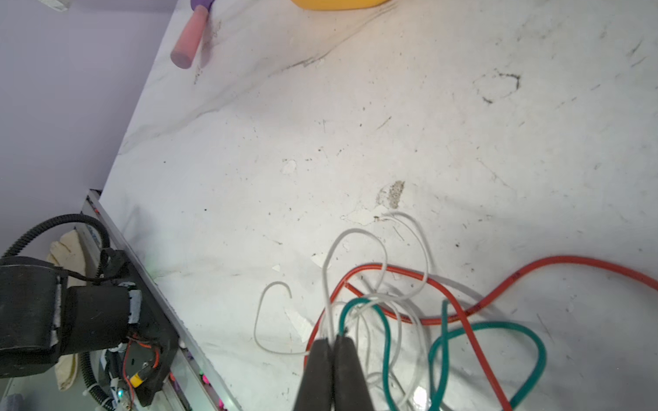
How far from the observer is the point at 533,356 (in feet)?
0.464

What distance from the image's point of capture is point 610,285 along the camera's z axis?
0.428ft

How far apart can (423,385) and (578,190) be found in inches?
4.81

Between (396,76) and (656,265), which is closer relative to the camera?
(656,265)

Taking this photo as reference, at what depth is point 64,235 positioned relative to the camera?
1.687 ft

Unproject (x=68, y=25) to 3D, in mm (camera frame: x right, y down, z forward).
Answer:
(-408, -265, 444)

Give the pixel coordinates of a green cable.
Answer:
(506, 325)

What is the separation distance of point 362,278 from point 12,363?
0.283 m

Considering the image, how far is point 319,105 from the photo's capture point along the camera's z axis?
25.0cm

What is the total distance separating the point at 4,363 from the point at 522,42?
42.4cm

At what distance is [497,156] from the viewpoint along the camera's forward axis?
0.164 metres

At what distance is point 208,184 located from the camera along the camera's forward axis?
323 millimetres

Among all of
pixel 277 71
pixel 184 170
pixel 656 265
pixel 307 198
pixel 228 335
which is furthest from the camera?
pixel 184 170

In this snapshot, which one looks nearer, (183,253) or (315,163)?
(315,163)

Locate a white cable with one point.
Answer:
(326, 279)

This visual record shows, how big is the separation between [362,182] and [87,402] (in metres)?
0.432

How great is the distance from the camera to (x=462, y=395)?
0.155 m

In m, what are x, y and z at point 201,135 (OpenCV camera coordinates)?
(-0.154, -0.080, 0.353)

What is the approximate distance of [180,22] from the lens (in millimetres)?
466
